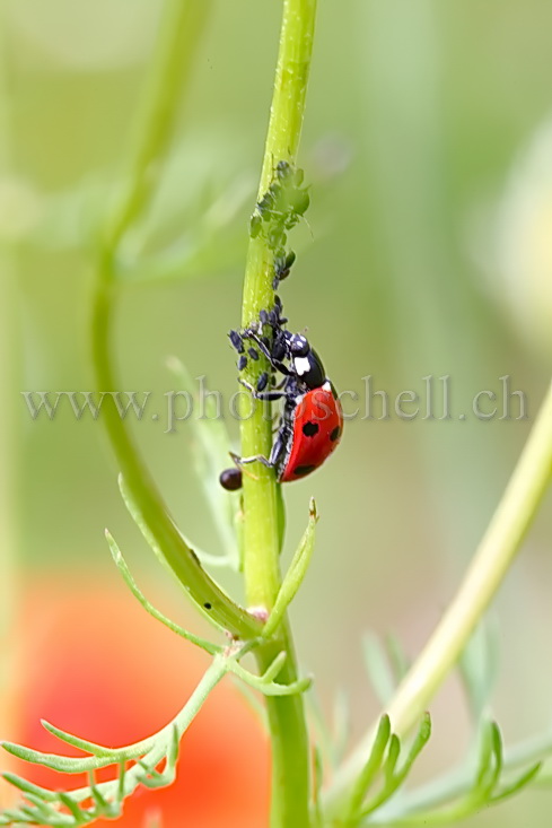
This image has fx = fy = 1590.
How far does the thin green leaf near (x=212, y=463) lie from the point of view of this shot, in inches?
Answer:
3.1
